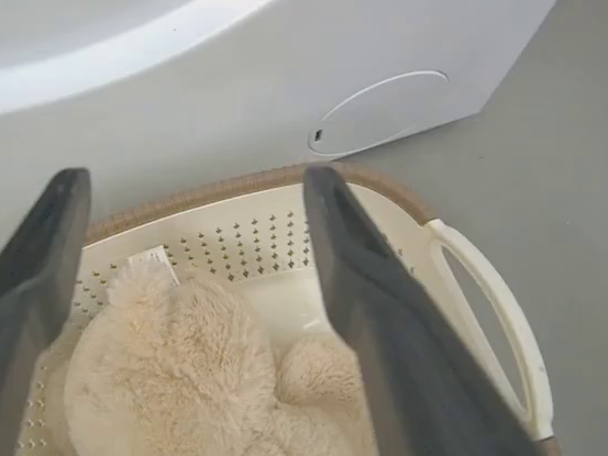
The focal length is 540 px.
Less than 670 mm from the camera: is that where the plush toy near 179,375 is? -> Yes
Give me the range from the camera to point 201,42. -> 262 mm
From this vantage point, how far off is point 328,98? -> 368 mm
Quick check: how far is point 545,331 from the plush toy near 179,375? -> 300 mm
